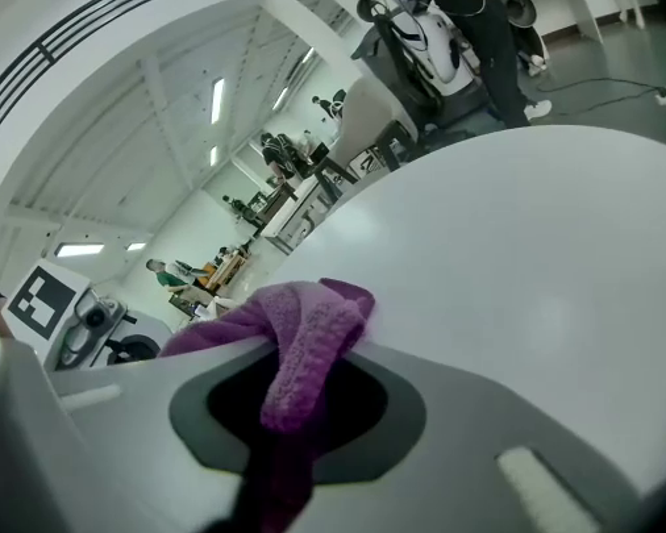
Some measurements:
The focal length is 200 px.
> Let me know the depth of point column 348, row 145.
88.7 centimeters.
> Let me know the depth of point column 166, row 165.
290.1 centimeters.
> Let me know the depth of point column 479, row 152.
13.9 centimeters.
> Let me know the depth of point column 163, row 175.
310.6 centimeters.
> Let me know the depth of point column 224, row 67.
197.3 centimeters.
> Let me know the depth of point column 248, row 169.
459.2 centimeters.
